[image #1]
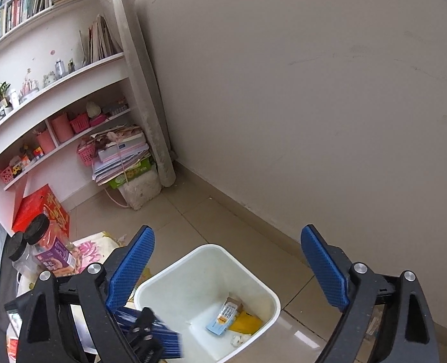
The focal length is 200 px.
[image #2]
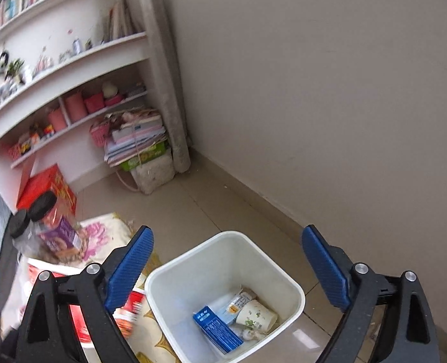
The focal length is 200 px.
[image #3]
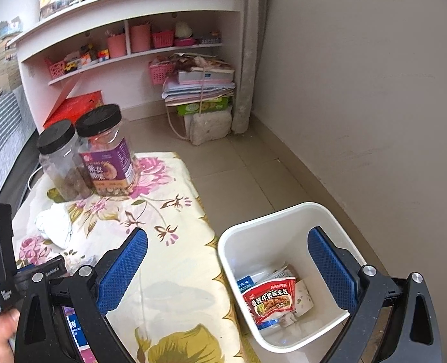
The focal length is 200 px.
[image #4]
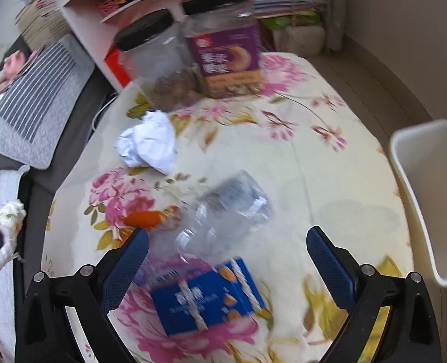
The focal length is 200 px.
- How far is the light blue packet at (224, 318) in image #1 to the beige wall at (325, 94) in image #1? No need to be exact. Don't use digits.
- fifty-eight centimetres
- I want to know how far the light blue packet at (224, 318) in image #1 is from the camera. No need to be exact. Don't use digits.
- forty-four centimetres
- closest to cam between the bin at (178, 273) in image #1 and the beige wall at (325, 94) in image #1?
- the beige wall
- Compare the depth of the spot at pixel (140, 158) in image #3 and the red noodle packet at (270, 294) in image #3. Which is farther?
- the spot at pixel (140, 158) in image #3
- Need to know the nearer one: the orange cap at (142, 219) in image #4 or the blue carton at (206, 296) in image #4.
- the blue carton
